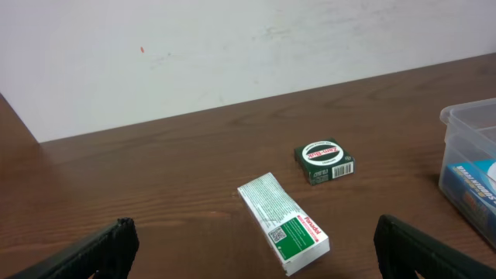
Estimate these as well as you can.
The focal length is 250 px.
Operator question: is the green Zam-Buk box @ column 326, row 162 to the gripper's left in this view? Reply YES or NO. NO.
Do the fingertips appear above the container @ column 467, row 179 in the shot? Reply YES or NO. NO.
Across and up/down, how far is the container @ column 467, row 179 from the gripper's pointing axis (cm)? Right: 21.8 cm, then down: 7.2 cm.
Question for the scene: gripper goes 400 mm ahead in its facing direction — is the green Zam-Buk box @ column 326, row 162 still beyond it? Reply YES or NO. NO.
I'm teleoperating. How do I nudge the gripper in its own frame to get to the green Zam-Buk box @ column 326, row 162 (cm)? Right: 10.2 cm, then down: 10.2 cm, then forward: 21.7 cm.
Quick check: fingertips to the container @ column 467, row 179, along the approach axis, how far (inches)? Approx. 5.3 in.
